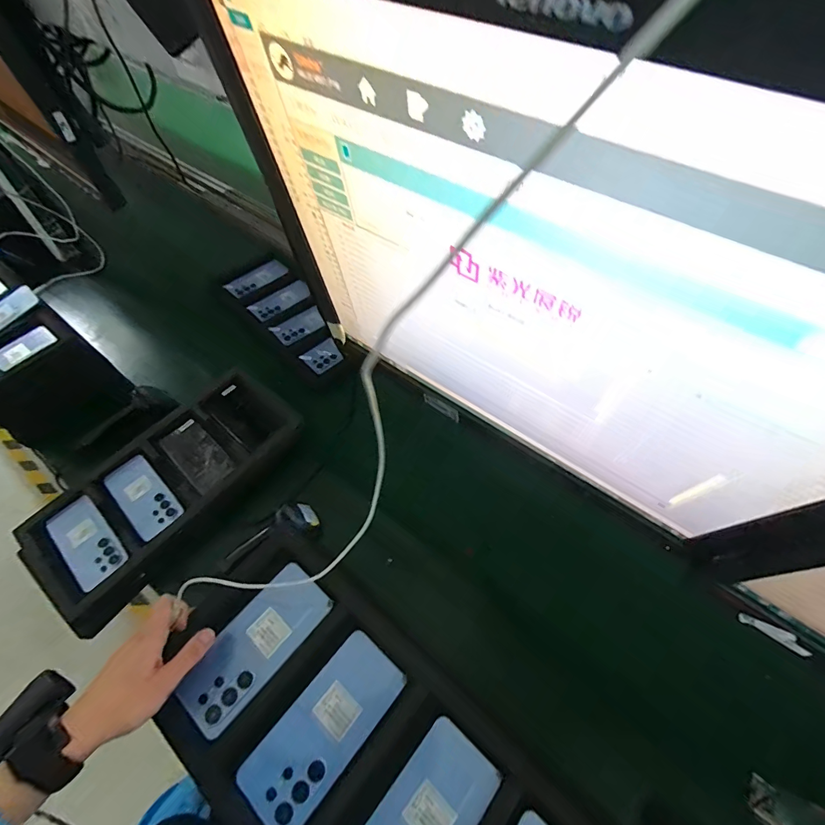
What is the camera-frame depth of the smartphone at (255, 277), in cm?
114.3
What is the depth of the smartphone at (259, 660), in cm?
45.7
